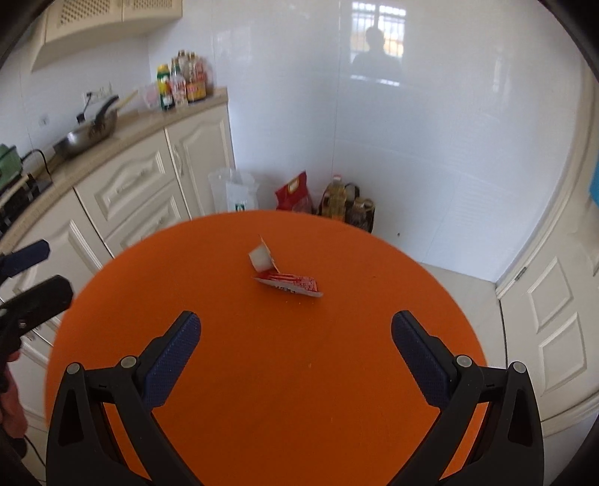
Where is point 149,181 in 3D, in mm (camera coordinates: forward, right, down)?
(690, -520, -238)

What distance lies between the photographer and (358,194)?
3.374ft

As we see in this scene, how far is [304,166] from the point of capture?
103.4 cm

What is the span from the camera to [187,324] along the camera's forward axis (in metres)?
0.089

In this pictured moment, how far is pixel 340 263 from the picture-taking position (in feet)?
0.938

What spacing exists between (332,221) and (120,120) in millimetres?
1255

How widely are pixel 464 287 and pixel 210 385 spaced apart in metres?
1.382

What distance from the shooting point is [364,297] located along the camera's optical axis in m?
0.250

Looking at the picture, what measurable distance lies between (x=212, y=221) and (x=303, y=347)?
240mm

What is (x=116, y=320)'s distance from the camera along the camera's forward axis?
215 millimetres

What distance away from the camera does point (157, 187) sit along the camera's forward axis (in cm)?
74.0

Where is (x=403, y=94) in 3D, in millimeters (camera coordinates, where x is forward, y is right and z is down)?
(661, 419, -581)

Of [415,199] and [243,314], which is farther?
[415,199]

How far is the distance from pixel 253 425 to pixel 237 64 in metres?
1.169

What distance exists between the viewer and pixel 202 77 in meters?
0.781

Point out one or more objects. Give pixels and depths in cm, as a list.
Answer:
- torn wrapper [287,282]: 24.7 cm
- orange tabletop [262,374]: 18.8 cm
- small white cup [260,257]: 27.6 cm

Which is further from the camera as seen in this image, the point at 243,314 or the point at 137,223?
the point at 137,223

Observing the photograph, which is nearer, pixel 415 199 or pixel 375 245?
pixel 375 245
